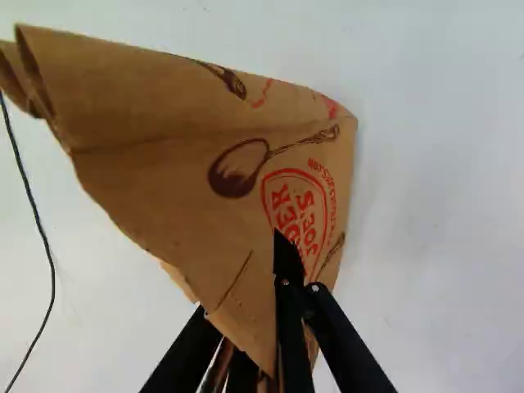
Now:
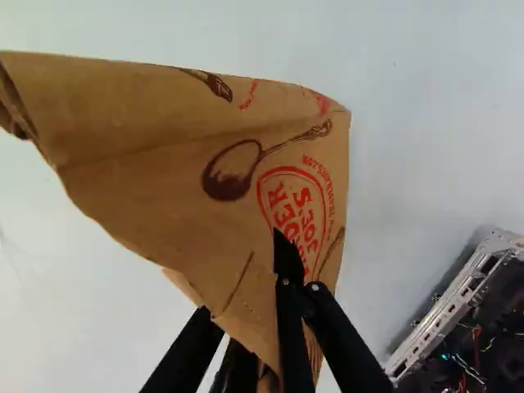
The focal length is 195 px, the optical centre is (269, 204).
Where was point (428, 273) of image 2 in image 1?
out of view
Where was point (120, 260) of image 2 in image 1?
[169, 299]
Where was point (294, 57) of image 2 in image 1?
[378, 57]
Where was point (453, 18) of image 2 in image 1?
out of view
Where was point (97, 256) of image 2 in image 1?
[146, 293]
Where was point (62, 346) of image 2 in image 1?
[115, 375]
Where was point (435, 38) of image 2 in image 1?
out of view
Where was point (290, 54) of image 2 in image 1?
[372, 54]
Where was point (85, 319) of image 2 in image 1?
[136, 353]
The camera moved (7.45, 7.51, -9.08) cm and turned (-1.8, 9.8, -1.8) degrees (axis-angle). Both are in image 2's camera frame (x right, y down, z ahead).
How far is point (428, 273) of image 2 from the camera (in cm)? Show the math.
Same point in image 1: out of view, so can't triangulate
Estimated depth ~ 52.2 cm
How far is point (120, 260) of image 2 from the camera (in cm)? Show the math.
Same point in image 1: (169, 299)
Lens distortion: small
Corrected for the turn = (169, 299) rotated by (1.8, -9.8, 1.8) degrees = (121, 298)
Shift in y = 298 - 260 = 38 px
Pixels from centre = 298 - 204 = 94 px
Depth = (focal length * move down - pixels from centre * move ahead) / shift = (195 * 7.51 - 94 * (-9.08)) / 38 = (1464.45 - (-853.52)) / 38 = 2317.97 / 38 = 61.0 cm
